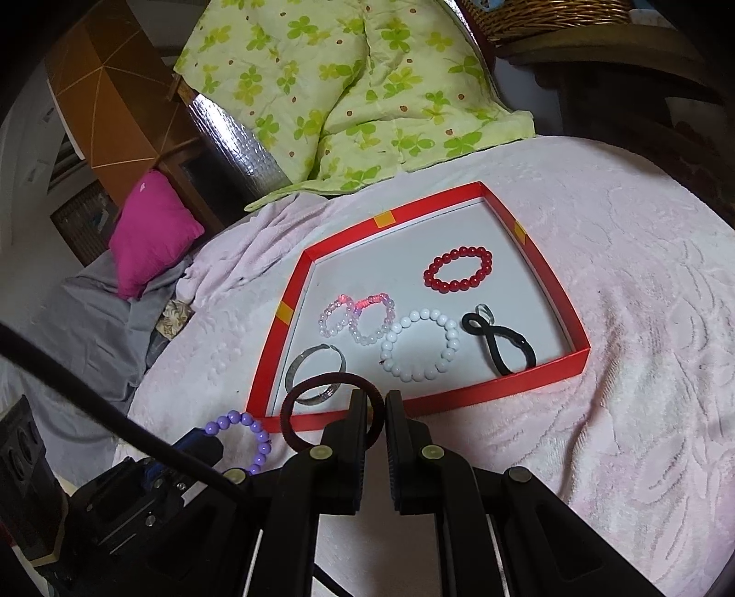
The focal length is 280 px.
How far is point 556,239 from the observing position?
236mm

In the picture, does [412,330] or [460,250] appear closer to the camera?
[412,330]

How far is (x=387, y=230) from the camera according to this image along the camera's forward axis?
0.37m

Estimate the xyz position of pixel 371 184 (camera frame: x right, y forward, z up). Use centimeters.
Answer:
(-0.2, 59.1, 31.8)

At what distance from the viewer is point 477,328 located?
204 mm

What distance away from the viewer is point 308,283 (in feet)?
1.24

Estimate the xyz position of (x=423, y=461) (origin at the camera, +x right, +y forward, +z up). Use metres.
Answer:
(0.015, 0.077, -0.041)

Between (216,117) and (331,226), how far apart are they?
2.663 ft

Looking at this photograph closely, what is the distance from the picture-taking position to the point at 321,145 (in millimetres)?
745

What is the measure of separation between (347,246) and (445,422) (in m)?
0.29

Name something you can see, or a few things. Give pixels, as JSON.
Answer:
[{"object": "dark maroon hair tie", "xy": [322, 407]}, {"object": "white bead bracelet", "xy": [421, 345]}, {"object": "pink bed blanket", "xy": [620, 322]}]

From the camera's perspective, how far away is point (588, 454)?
0.367 feet

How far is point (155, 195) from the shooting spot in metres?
0.65

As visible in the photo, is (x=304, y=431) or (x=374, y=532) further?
(x=304, y=431)

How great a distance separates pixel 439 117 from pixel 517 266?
23.96 inches

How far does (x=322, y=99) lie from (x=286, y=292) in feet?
2.25

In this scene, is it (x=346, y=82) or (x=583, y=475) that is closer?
(x=583, y=475)

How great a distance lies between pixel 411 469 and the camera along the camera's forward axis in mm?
76
